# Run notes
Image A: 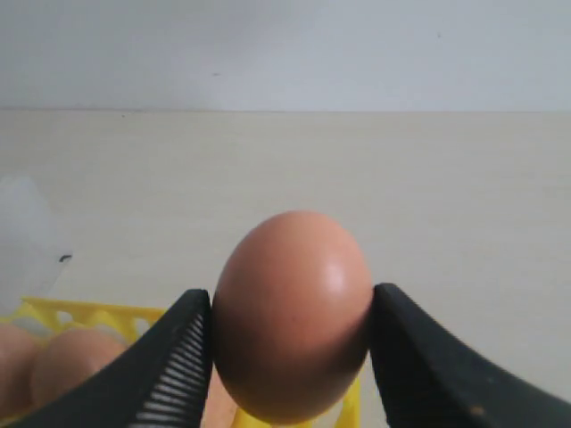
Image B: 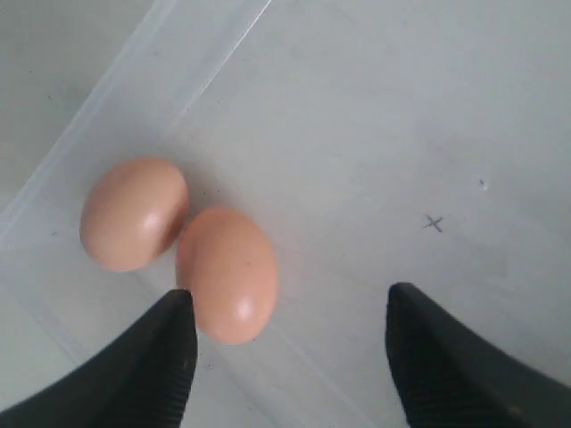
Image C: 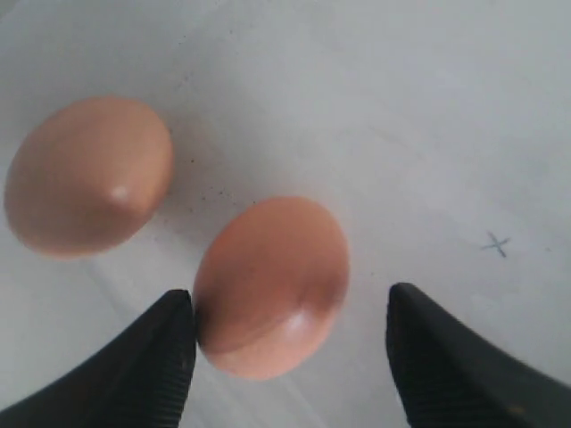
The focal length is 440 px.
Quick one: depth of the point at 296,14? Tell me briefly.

Around 0.153 m.

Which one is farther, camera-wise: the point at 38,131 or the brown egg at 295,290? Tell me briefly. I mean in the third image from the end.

the point at 38,131

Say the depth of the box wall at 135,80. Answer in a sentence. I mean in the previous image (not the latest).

It's 0.227 m away.

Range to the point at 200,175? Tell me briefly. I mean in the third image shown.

Approximately 0.164 m.

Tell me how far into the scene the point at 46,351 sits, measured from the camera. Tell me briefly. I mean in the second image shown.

Close to 0.254 m.

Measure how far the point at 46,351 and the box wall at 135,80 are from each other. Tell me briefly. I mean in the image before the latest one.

0.162 m

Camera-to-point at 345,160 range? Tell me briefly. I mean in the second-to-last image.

Depth: 0.206 m.

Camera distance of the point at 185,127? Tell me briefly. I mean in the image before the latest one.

0.222 m.

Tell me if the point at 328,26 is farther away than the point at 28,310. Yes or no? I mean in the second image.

no

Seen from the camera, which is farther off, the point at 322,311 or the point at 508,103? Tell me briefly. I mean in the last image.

The point at 508,103, by depth.

